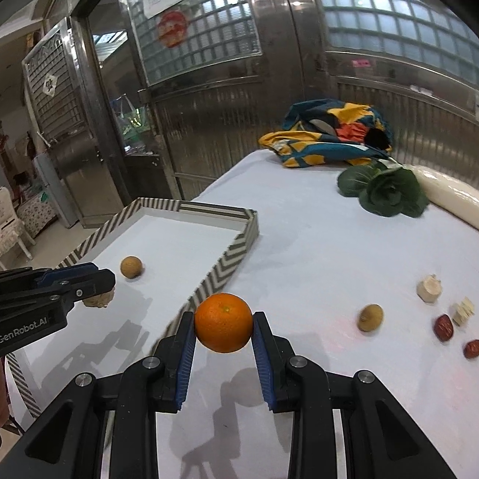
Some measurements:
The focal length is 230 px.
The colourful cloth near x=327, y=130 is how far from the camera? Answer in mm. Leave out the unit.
456
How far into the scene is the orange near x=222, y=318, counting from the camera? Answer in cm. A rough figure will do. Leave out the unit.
11
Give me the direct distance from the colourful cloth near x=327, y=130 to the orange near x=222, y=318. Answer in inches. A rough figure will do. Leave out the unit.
22
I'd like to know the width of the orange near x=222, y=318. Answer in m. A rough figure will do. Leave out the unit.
0.03
